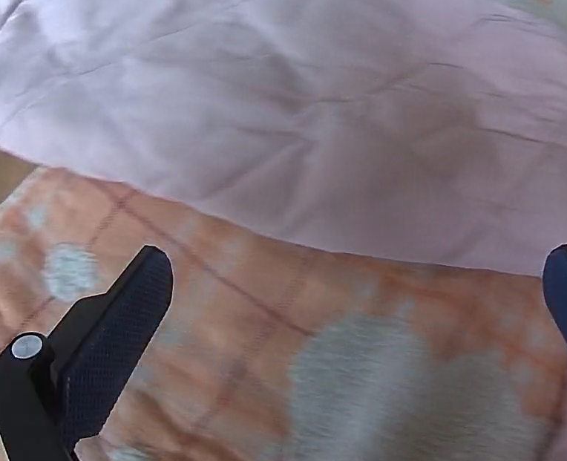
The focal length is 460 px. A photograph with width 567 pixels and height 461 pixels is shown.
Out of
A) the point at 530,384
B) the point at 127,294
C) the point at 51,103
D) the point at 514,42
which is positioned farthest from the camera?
the point at 514,42

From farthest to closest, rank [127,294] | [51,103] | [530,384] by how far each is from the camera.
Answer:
[530,384], [51,103], [127,294]

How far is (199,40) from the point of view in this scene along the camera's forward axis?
0.183 m

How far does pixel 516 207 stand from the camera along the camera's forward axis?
0.170 meters

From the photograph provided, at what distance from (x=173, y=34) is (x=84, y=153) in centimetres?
6.6

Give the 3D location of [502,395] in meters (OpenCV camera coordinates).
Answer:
(0.096, 0.081, 0.185)

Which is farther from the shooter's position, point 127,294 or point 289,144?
point 289,144

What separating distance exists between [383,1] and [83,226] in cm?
18.7

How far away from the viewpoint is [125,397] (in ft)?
0.517

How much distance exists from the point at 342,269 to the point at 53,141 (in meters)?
0.128

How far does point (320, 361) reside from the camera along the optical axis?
0.178 metres

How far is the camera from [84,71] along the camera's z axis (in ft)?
0.560

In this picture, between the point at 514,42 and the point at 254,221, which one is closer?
the point at 254,221

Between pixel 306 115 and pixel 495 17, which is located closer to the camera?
pixel 306 115

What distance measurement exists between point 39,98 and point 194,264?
0.305 ft

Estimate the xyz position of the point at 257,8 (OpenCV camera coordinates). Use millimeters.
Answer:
(-15, -102, 196)

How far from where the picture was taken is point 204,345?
0.567ft

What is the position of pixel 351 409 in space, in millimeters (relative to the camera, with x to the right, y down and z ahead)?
(24, 73, 173)

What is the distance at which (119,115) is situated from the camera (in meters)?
0.165

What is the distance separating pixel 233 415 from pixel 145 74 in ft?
0.449

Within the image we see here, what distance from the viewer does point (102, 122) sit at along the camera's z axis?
163mm

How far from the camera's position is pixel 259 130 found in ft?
0.573

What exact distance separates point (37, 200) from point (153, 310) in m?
0.110
